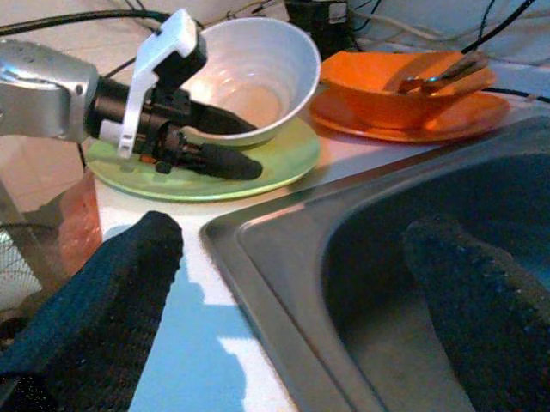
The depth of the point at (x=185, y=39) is 229mm.
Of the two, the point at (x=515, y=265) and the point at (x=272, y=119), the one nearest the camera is the point at (x=515, y=265).
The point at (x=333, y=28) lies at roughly 688mm from the camera.
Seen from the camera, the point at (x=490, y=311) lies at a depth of 68mm.
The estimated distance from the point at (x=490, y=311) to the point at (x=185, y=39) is 231mm.
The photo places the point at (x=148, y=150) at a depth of 274mm.
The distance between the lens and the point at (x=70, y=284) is 66mm.
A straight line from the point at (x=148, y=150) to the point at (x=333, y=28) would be 560mm long.
